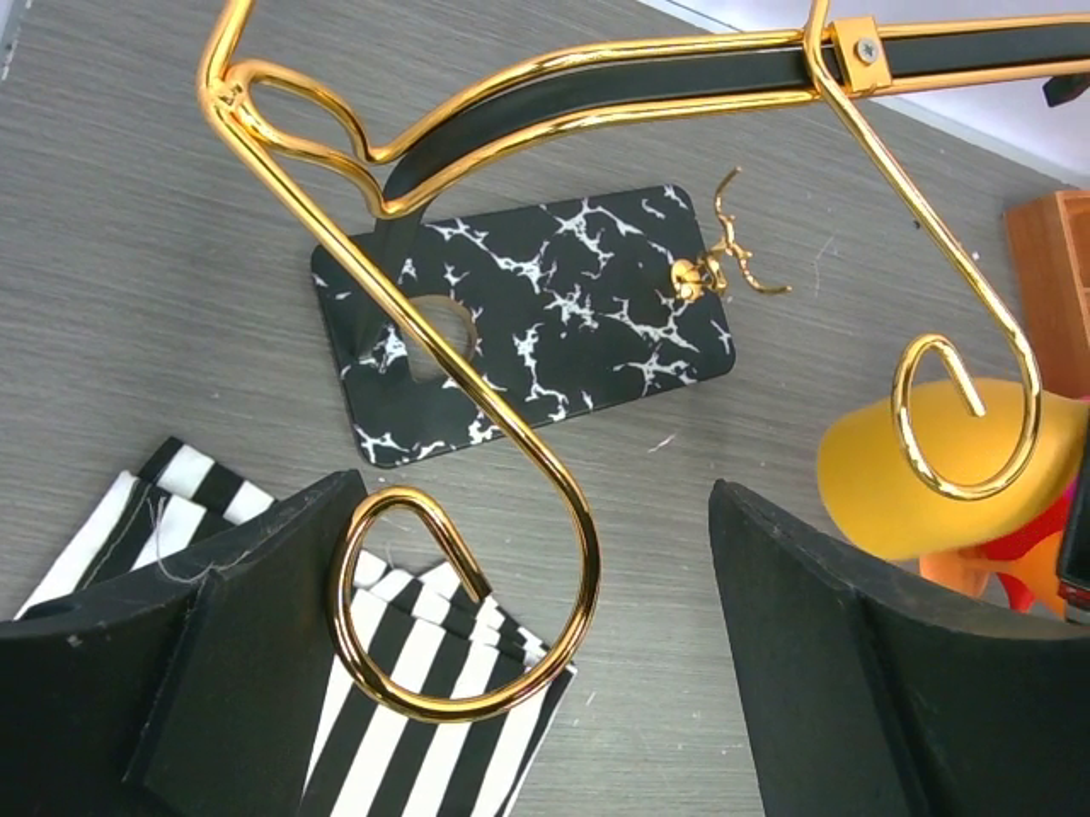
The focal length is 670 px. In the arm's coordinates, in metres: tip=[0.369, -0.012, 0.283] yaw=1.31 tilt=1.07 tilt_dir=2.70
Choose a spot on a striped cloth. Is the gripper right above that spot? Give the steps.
Striped cloth: pixel (380, 765)
Going straight down, the gripper lands at: (401, 503)
Gap right in the picture ≈ -0.006 m
Gap up in the picture ≈ -0.148 m
Picture right, in the arm's axes = (cos(yaw), sin(yaw)) = (cos(1.31), sin(1.31)) = (0.258, 0.966)
Picture up, in the arm's axes = (-sin(yaw), cos(yaw)) = (-0.966, 0.258)
Move = gap right × picture right + gap up × picture up = -0.006 × (0.258, 0.966) + (-0.148) × (-0.966, 0.258) = (0.141, -0.044) m
Target = tip + move = (0.369, -0.012) + (0.141, -0.044) = (0.510, -0.056) m
Length of the move = √(0.141² + (-0.044)²) = 0.148 m
Lined up (within 0.02 m)? 0.148 ≥ 0.02, so no
